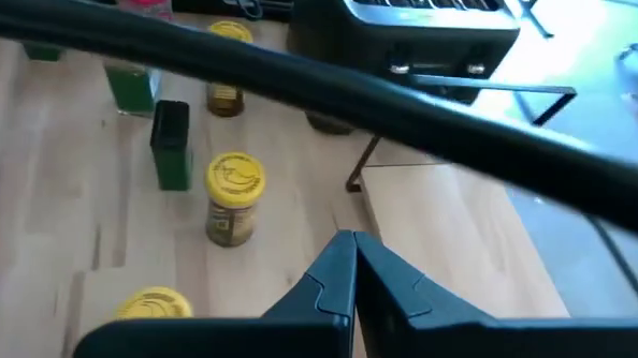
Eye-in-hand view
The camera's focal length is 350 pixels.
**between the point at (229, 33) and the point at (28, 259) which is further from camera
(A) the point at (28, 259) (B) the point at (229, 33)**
(B) the point at (229, 33)

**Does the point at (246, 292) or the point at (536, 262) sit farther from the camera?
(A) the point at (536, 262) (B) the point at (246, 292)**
(A) the point at (536, 262)

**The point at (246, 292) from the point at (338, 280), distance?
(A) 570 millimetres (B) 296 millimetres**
(B) 296 millimetres

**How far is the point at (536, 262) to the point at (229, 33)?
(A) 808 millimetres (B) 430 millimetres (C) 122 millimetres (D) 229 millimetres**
(B) 430 millimetres

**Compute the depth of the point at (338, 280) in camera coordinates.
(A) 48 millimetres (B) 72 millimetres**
(B) 72 millimetres

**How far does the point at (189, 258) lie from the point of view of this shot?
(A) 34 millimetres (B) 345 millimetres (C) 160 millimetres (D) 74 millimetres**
(B) 345 millimetres

